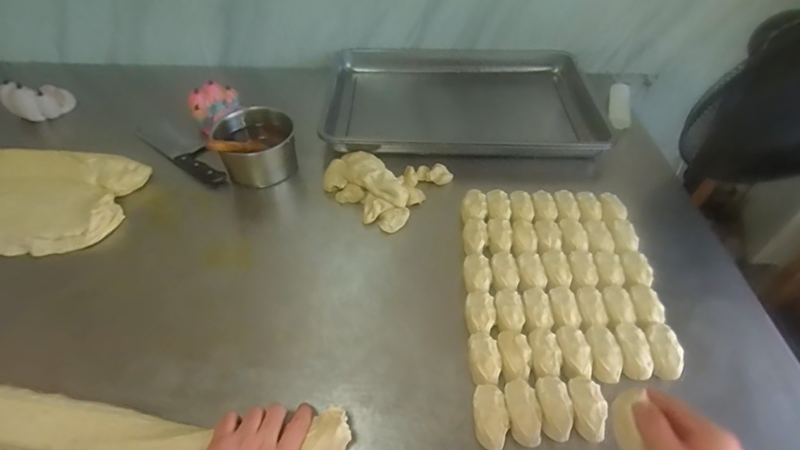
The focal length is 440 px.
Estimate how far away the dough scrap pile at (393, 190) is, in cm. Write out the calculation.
Edges: (329, 163), (449, 182)
Real span ≈ 23.9 cm
Span in the image = √((449 − 329)² + (182 − 163)²) = 121 px
Distance from the camera = focal length × real span ÷ span in the image = 440 × 23.9 ÷ 121 = 86.9 cm
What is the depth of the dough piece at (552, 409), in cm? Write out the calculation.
Edges: (550, 376), (561, 442)
Real span ≈ 8.3 cm
Span in the image = √((561 − 550)² + (442 − 376)²) = 67 px
Distance from the camera = focal length × real span ÷ span in the image = 440 × 8.3 ÷ 67 = 54.5 cm
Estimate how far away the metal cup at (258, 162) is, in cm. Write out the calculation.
Edges: (211, 137), (294, 137)
Real span ≈ 17.0 cm
Span in the image = 294 − 211 = 83 px
Distance from the camera = focal length × real span ÷ span in the image = 440 × 17.0 ÷ 83 = 90.1 cm
